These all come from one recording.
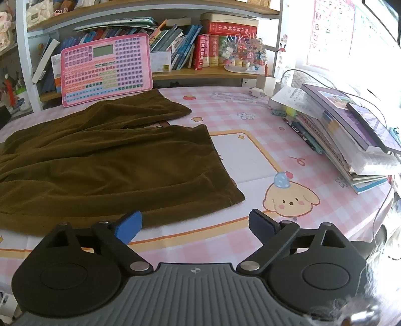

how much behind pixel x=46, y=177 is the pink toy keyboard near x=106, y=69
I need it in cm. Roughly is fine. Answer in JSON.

{"estimate_cm": 26}

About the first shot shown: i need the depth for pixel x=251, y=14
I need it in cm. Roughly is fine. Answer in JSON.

{"estimate_cm": 54}

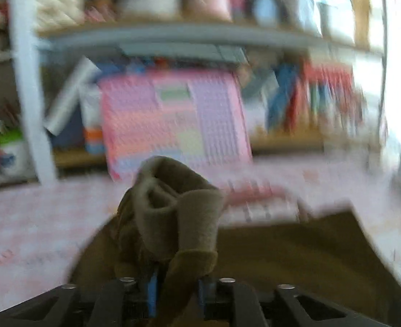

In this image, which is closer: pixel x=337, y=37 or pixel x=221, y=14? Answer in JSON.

{"estimate": "pixel x=221, y=14"}

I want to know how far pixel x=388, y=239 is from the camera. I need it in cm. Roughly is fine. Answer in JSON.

{"estimate_cm": 35}

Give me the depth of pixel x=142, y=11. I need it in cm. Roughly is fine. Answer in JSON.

{"estimate_cm": 47}

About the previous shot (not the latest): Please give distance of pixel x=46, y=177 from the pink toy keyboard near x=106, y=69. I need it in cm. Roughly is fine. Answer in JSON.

{"estimate_cm": 43}

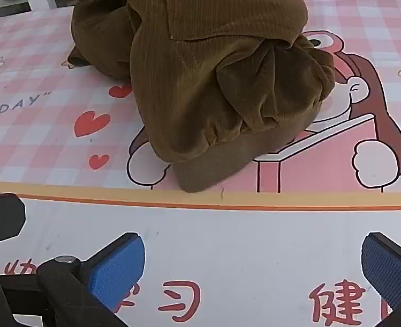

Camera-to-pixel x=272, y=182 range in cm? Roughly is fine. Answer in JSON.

{"estimate_cm": 26}

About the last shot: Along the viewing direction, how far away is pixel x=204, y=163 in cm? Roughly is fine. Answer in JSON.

{"estimate_cm": 25}

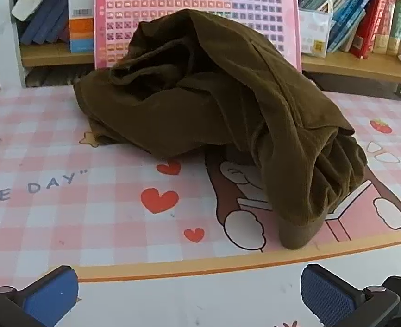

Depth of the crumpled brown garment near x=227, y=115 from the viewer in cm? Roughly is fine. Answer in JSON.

{"estimate_cm": 29}

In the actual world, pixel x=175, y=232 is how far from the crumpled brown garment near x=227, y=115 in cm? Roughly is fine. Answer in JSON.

{"estimate_cm": 11}

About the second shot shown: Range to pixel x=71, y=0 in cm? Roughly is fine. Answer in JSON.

{"estimate_cm": 43}

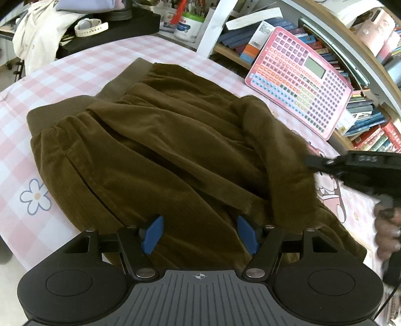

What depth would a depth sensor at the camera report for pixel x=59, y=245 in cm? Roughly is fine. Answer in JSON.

{"estimate_cm": 12}

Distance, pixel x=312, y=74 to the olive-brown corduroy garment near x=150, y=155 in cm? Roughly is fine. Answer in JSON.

{"estimate_cm": 51}

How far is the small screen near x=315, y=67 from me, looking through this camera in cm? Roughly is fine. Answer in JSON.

{"estimate_cm": 40}

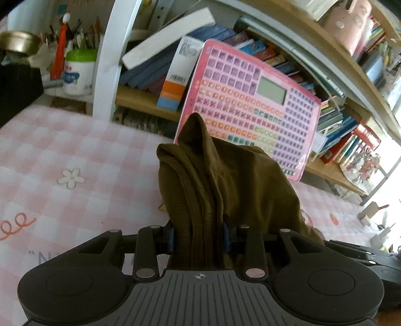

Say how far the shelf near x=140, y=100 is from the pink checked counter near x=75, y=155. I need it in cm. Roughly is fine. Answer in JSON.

{"estimate_cm": 17}

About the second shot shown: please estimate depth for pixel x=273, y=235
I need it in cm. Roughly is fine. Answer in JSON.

{"estimate_cm": 33}

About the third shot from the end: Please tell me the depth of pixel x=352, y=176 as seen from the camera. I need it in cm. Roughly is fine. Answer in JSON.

{"estimate_cm": 28}

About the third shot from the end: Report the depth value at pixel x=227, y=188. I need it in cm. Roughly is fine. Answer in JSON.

{"estimate_cm": 33}

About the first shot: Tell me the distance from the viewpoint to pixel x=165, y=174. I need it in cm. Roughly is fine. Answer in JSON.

{"estimate_cm": 28}

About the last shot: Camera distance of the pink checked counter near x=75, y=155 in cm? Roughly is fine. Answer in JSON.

{"estimate_cm": 23}

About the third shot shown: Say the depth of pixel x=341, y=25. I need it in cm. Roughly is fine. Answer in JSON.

{"estimate_cm": 39}

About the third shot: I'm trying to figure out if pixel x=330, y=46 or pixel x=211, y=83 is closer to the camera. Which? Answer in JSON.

{"estimate": "pixel x=211, y=83"}

